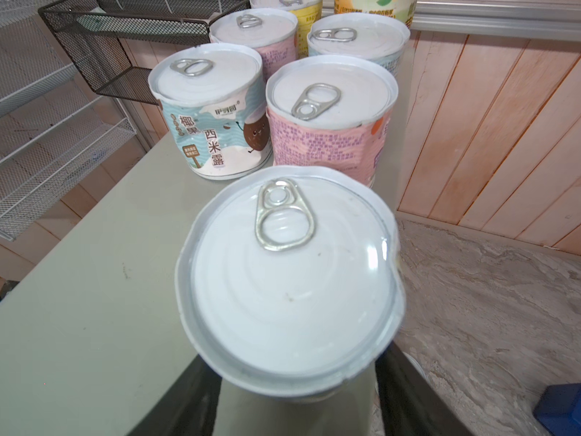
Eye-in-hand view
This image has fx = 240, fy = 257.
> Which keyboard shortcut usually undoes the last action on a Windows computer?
Ctrl+Z
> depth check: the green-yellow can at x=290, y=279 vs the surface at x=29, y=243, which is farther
The surface at x=29, y=243.
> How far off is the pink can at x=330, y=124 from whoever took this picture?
5 inches.
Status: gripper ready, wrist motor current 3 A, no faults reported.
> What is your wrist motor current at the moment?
3 A
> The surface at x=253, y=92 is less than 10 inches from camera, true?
Yes.
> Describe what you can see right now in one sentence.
A can with a pull-tab lid is right in front of my gripper, with more colourful cans grouped behind it on a grey-green surface beside a wood-look wall.
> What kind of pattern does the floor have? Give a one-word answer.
Marbled
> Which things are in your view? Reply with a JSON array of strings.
["cans with pull tabs", "grey-green tabletop", "black mesh basket", "wire shelves", "panelled wall", "floor", "blue object", "gripper fingers"]
